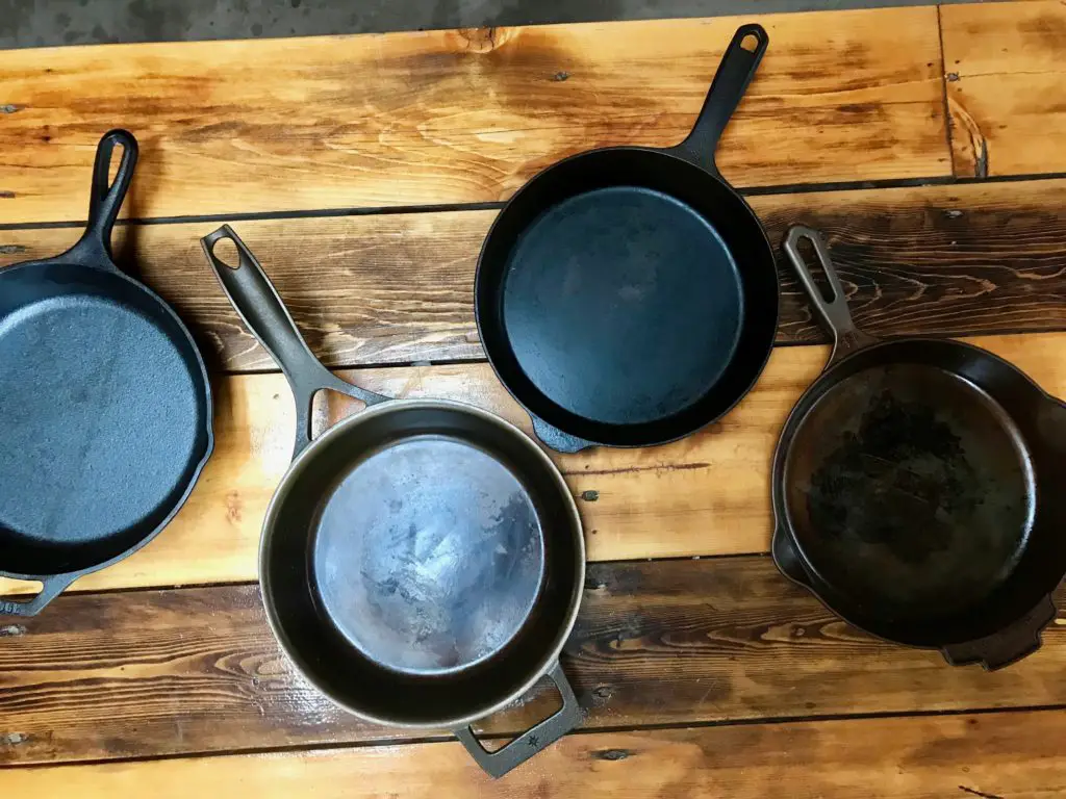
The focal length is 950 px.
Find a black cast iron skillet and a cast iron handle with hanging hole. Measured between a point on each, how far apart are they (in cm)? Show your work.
Black cast iron skillet: pixel (411, 549), depth ≈ 82.1 cm
Cast iron handle with hanging hole: pixel (277, 331), depth ≈ 75.0 cm
Gap across the image ≈ 20.8 cm
Depth gap = 82.1 - 75.0 = 7.1 cm
Distance = √(gap across the image² + depth gap²) = √(20.8² + 7.1²) = 22.0 cm
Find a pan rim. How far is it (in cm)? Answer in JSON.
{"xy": [399, 408], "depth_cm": 74.6}
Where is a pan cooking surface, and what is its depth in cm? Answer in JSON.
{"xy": [909, 489], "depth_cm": 80.6}
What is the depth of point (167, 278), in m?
0.821
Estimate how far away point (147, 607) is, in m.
0.814
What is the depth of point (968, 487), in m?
0.813
